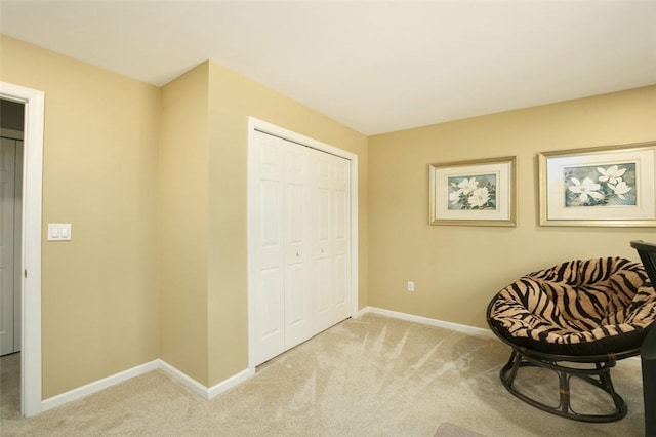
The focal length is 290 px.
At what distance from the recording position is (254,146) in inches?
93.0

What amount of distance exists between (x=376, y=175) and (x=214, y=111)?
229 centimetres

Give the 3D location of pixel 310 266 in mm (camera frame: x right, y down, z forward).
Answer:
(-184, 489, 2988)

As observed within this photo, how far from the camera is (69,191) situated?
6.61 feet

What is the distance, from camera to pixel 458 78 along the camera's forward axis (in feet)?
7.59

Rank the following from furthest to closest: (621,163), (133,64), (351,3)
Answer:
1. (621,163)
2. (133,64)
3. (351,3)

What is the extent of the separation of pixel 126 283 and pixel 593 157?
4.10 metres

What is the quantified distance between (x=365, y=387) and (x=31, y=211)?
8.30 feet

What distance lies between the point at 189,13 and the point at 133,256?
1778mm

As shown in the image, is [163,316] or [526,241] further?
[526,241]

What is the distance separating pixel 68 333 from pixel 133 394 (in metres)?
0.61

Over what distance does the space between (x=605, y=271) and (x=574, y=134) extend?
1256 millimetres

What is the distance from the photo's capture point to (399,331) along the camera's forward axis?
125 inches

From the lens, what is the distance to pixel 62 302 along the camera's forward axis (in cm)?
198

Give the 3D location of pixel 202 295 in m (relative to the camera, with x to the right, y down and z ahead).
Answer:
(-0.89, 0.55, 2.07)

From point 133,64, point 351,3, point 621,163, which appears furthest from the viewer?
point 621,163

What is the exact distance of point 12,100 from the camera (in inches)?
71.6

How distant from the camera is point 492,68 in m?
2.15

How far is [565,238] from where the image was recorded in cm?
272

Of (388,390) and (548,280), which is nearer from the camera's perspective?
(388,390)

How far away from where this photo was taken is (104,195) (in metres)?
2.17

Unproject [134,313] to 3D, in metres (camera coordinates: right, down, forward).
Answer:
(-1.54, 0.76, 2.32)

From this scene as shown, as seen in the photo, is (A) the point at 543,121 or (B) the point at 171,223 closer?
(B) the point at 171,223
